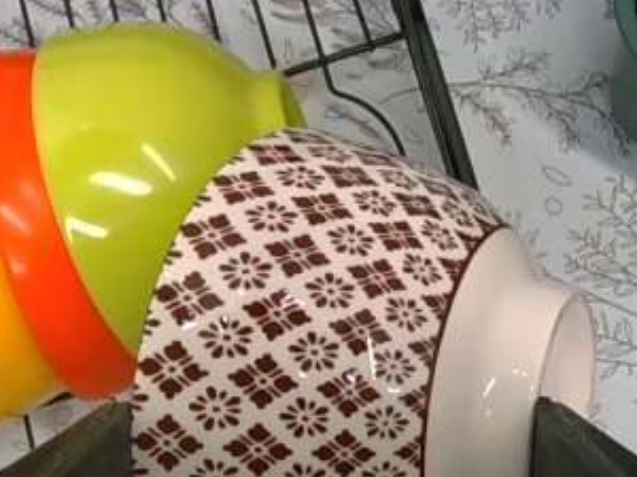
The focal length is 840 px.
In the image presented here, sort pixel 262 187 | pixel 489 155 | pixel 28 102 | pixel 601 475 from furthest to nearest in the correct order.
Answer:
pixel 489 155, pixel 28 102, pixel 262 187, pixel 601 475

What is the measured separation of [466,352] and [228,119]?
11.5 centimetres

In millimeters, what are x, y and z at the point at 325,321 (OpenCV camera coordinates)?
(1, 14, 138)

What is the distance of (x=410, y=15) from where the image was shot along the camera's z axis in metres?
0.261

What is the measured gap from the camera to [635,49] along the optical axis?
0.738 ft

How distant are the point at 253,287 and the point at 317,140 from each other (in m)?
0.043

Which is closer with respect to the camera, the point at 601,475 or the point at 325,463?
the point at 601,475

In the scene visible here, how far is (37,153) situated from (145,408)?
0.104 meters

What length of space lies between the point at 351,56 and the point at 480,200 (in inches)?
6.67

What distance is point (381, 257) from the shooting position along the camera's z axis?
0.480 ft

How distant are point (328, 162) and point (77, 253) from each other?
0.087 m

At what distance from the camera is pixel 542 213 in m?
0.306

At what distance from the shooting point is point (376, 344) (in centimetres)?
13.7

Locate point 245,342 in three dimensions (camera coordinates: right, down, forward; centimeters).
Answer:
(-1.2, 1.7, 13.7)

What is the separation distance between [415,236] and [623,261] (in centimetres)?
17.3

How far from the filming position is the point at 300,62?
1.097 ft

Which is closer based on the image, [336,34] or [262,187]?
[262,187]

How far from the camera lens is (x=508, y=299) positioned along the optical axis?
151 mm

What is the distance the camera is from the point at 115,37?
23.7cm

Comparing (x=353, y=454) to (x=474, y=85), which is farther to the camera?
(x=474, y=85)

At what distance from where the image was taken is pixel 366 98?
32.7 cm

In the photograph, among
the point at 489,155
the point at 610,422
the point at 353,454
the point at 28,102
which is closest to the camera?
the point at 353,454

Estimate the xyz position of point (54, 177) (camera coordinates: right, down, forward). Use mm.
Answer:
(-68, -15, 218)
